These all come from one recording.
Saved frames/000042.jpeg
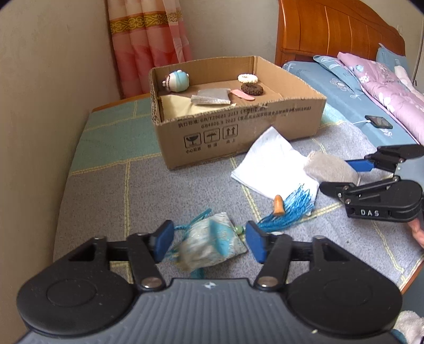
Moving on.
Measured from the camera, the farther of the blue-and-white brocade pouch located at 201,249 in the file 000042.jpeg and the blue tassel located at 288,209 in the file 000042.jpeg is the blue tassel.
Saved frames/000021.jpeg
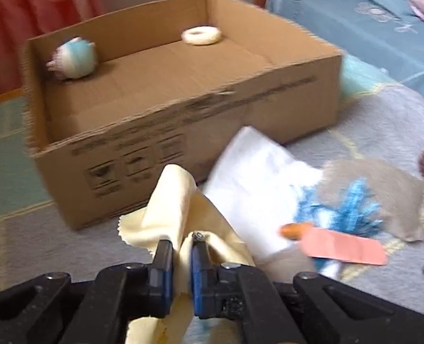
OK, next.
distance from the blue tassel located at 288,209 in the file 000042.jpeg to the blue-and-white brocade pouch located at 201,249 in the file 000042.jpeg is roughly 10.8 centimeters
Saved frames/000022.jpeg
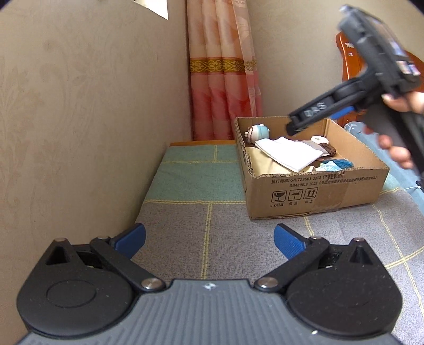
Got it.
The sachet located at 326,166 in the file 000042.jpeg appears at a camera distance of 23.1 centimeters.
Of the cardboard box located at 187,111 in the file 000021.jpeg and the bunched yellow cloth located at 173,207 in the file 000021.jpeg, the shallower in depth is the bunched yellow cloth.
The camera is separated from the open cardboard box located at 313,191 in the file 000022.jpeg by 24.6 centimeters.
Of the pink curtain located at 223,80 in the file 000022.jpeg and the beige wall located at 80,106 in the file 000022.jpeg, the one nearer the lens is the beige wall.
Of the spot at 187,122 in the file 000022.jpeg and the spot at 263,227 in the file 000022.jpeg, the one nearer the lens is the spot at 263,227 in the file 000022.jpeg.
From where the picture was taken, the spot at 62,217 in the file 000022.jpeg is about 15.2 centimeters away.
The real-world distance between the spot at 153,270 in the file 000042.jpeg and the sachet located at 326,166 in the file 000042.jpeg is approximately 24.6 centimeters.
